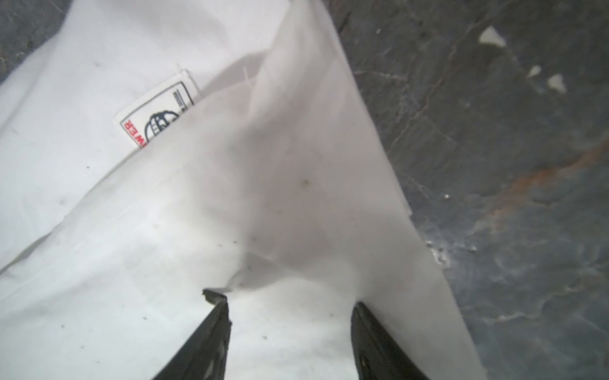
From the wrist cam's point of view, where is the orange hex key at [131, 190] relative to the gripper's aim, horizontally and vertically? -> No orange hex key in view, so I can't say.
